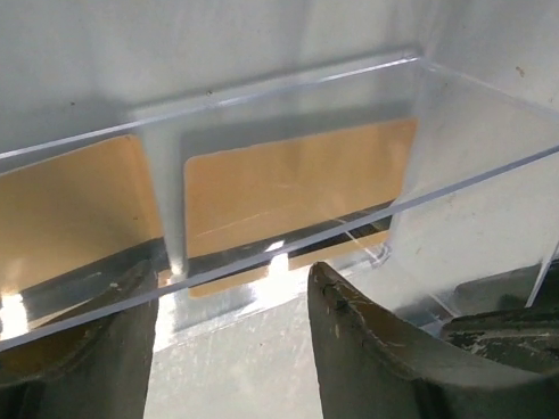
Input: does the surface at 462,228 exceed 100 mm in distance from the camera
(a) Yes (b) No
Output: (a)
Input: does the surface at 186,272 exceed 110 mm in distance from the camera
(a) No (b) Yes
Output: (b)
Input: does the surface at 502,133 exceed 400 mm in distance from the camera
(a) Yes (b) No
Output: (b)
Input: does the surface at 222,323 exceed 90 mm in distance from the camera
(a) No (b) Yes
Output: (b)
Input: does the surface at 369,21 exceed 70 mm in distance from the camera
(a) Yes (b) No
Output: (a)
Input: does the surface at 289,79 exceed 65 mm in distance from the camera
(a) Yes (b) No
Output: (a)
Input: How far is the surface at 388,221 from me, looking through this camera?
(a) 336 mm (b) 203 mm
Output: (b)
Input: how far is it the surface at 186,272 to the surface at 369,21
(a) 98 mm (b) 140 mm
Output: (a)
